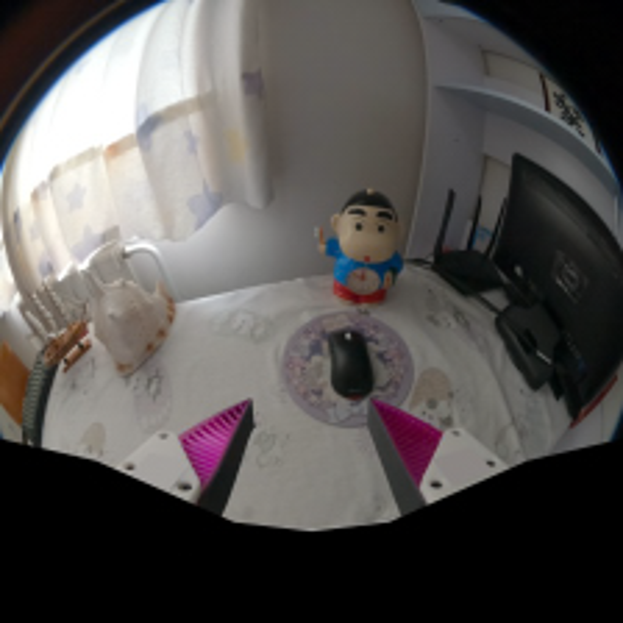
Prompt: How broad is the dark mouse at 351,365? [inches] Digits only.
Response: 2.2

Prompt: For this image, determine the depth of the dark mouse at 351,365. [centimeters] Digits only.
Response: 36.2

